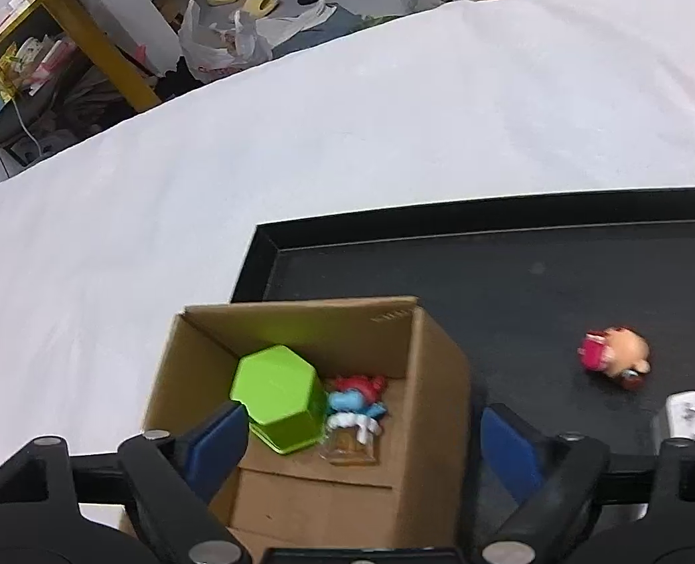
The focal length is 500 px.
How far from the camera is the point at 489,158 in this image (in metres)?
0.39

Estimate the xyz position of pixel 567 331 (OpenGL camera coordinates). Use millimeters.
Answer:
(136, -30, -288)

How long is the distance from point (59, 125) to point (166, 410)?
4.799 ft

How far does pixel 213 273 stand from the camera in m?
0.45

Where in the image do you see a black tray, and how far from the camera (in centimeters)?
[617, 278], 28.9 centimeters

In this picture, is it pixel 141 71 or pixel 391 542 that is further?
pixel 141 71

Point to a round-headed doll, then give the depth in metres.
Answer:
(617,358), 0.241 metres

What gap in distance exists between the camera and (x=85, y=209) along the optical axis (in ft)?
2.08

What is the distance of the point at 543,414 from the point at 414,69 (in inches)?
14.74

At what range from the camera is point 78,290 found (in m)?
0.54

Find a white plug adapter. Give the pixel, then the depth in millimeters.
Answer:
(687, 419), 197 millimeters

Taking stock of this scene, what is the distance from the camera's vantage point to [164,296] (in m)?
0.47

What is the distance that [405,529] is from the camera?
0.609 feet

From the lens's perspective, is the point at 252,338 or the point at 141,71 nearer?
the point at 252,338

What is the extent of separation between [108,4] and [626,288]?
1826 mm

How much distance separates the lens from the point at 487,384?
29.5 cm

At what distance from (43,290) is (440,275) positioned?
0.53 meters

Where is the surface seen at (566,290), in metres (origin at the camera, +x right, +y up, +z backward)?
(0.141, -0.005, -0.301)

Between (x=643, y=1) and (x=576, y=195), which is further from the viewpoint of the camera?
(x=643, y=1)

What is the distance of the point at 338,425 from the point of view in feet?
0.93
